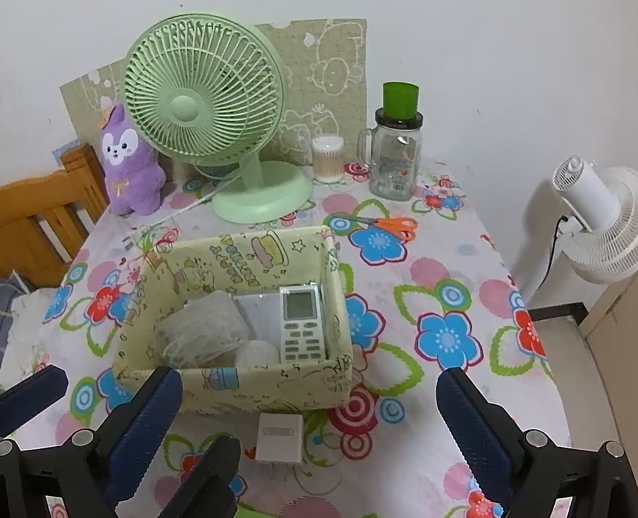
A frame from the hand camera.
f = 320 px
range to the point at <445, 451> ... 240 millimeters
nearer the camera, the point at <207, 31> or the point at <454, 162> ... the point at <207, 31>
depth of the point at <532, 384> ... 274 millimeters
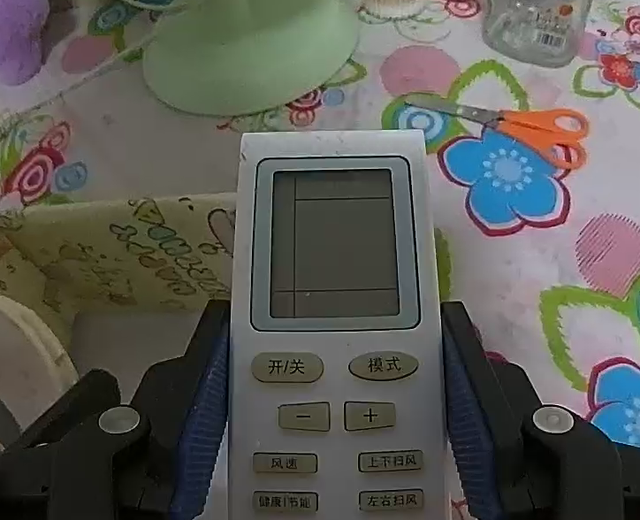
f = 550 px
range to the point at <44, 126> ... 387 millimeters
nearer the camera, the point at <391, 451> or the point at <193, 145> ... the point at <391, 451>
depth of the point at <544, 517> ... 66 millimeters
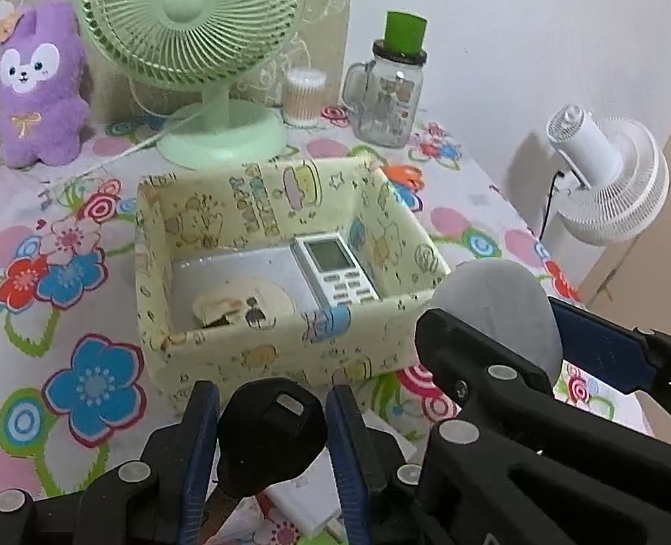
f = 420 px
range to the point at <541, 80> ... 725 millimeters
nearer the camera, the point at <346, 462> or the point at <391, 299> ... the point at <346, 462>
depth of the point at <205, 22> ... 306 millimeters
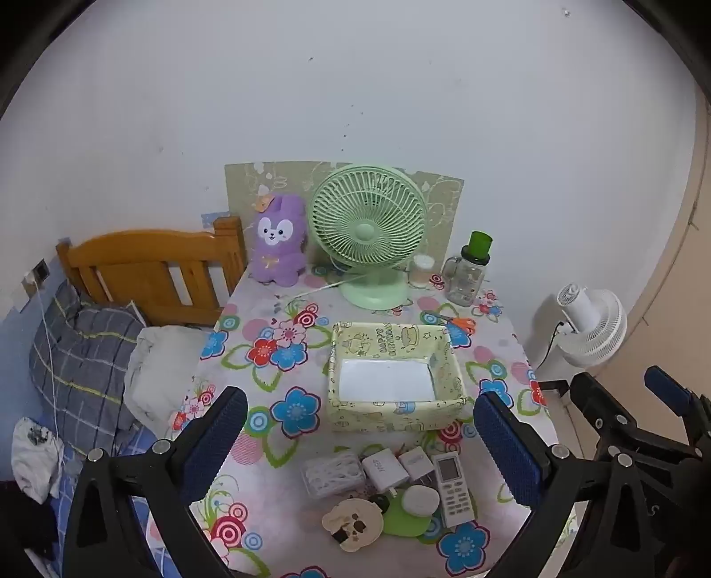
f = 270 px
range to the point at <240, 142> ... 514 millimeters
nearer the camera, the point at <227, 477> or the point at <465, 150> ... the point at <227, 477>
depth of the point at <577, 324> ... 663 millimeters
